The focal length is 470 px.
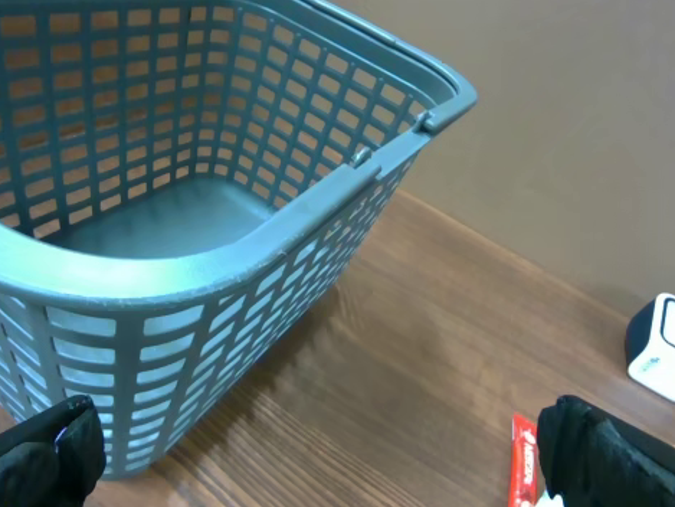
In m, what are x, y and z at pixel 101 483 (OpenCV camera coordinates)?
(-0.176, 0.171, 0.341)

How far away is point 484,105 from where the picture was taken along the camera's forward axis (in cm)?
71.6

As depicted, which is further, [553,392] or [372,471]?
[553,392]

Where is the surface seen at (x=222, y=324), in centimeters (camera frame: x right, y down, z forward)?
(-5.5, 3.4, 22.3)

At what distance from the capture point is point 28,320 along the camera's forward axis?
0.555 ft

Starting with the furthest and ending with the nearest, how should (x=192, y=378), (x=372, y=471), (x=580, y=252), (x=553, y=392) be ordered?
1. (x=580, y=252)
2. (x=553, y=392)
3. (x=372, y=471)
4. (x=192, y=378)

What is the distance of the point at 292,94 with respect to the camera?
1.690 ft

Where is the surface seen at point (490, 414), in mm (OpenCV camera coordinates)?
(169, 178, 519)

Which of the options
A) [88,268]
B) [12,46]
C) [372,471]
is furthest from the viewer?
[372,471]

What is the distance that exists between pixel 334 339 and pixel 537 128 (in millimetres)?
449

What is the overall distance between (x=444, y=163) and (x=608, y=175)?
243 mm

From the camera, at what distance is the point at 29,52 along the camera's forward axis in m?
0.342

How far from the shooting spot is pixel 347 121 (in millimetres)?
513

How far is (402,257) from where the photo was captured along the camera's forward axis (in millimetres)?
685

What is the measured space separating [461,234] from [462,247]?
0.038 metres

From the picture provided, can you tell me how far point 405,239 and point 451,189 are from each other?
0.153 metres

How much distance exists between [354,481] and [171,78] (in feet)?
1.416

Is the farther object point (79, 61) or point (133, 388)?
point (79, 61)

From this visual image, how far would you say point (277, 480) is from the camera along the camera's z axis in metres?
0.388

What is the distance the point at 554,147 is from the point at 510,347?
31.2 cm

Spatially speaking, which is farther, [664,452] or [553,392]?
[553,392]

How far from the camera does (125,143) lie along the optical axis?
47.0cm

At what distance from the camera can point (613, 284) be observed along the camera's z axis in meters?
0.766
